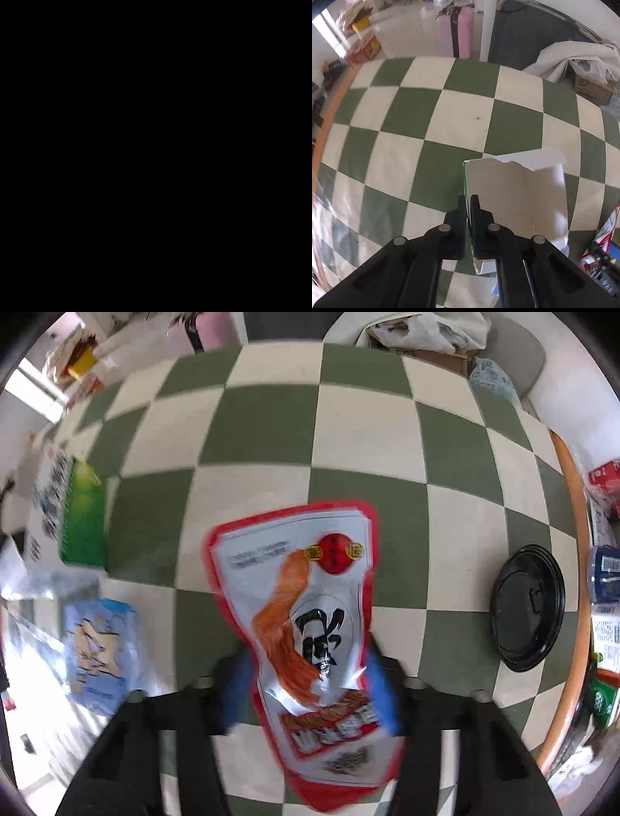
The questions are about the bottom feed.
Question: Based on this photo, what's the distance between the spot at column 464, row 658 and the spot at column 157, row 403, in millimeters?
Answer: Around 321 millimeters.

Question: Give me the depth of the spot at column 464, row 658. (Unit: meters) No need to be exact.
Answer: The spot at column 464, row 658 sits about 0.13 meters away.

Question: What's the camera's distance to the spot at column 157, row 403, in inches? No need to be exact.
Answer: The depth is 6 inches.

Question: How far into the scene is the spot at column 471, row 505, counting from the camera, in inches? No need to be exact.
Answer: 5 inches.

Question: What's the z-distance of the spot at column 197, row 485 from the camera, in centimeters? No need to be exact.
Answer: Approximately 13 centimeters.

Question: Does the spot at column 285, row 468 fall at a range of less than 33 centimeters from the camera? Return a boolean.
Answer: true

